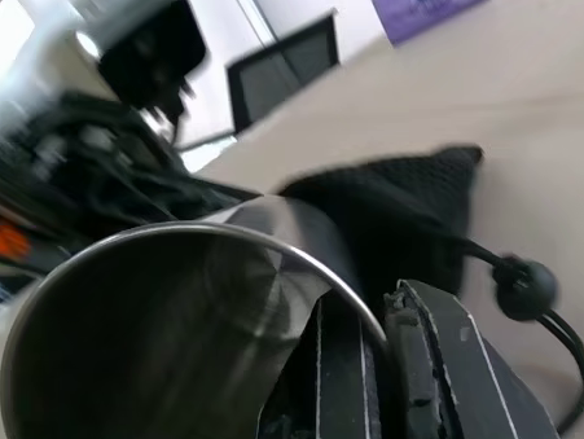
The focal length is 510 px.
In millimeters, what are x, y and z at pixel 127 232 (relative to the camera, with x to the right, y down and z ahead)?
(-22, 2, 70)

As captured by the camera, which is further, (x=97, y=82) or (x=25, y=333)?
(x=97, y=82)

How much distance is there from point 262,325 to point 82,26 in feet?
0.371

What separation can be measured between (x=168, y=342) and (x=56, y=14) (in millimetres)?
119

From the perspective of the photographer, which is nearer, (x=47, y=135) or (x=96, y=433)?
(x=96, y=433)

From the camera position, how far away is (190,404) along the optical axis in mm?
112

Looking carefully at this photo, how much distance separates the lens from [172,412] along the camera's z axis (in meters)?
0.107

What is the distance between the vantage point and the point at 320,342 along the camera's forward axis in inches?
2.73

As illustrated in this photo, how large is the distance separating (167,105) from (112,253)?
0.128 metres

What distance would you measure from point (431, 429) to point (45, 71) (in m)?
0.162

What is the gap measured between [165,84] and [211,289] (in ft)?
0.309

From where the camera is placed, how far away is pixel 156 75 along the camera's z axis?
19.1 cm

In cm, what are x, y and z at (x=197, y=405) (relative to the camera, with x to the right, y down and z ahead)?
(-2.1, 4.2, 11.3)

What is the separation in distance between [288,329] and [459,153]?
0.493ft

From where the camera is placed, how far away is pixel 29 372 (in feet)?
0.256

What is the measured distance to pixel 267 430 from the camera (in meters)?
0.061

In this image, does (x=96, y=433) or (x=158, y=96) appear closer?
(x=96, y=433)

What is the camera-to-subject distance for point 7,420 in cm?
7.6

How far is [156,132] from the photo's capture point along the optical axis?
0.182 meters

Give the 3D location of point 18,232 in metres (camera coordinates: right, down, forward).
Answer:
(-0.087, 0.004, 0.167)

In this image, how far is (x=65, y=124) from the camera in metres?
0.161

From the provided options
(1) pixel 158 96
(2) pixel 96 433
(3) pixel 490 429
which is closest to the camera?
(3) pixel 490 429

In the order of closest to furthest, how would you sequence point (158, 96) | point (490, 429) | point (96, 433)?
1. point (490, 429)
2. point (96, 433)
3. point (158, 96)
